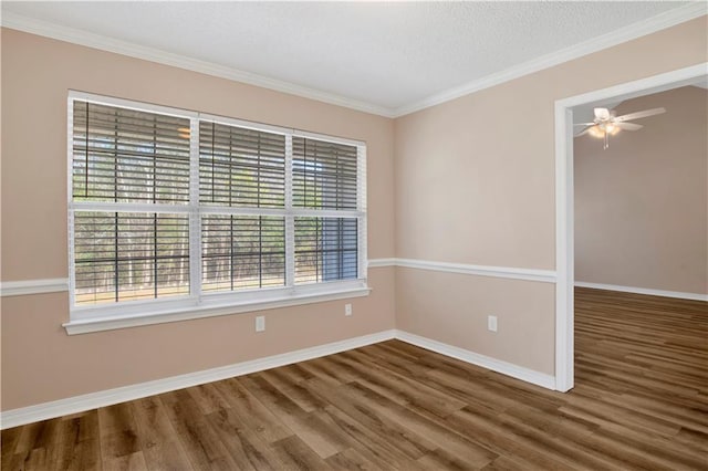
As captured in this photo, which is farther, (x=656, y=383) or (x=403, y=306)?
(x=403, y=306)

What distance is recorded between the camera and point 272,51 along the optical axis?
2777 mm

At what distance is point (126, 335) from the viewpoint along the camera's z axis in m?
2.70

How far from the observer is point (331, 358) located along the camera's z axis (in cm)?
359

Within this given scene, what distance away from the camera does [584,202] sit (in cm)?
747

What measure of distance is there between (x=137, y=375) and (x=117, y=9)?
2.41 metres

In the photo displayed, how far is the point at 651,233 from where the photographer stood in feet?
21.5

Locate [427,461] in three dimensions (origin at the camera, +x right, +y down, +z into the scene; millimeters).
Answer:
(389, 1197, 2002)

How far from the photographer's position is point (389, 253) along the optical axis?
4246mm

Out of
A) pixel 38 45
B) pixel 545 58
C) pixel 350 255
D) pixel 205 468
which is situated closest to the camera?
pixel 205 468

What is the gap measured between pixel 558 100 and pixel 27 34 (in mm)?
3640

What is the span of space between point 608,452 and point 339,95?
3417 mm

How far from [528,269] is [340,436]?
193cm

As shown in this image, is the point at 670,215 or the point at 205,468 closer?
the point at 205,468

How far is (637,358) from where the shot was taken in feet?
11.5

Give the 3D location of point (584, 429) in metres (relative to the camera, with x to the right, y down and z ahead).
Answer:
(1.40, 1.18, 2.29)

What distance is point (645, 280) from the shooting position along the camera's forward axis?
6.65 meters

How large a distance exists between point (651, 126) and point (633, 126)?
1969 millimetres

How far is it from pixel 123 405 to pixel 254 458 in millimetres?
1216

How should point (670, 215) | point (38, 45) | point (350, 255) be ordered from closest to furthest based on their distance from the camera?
point (38, 45)
point (350, 255)
point (670, 215)

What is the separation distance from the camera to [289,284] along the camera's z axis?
3.53 m

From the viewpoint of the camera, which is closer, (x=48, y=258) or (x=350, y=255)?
(x=48, y=258)

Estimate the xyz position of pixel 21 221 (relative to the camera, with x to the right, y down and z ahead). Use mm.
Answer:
(-2083, -87, 2371)
